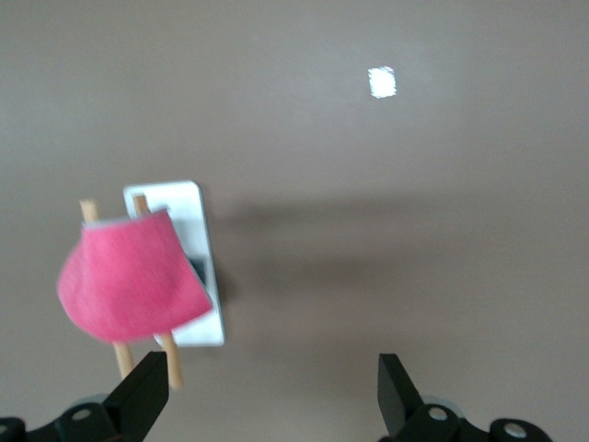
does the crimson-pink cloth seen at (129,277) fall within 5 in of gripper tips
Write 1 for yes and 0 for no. 0
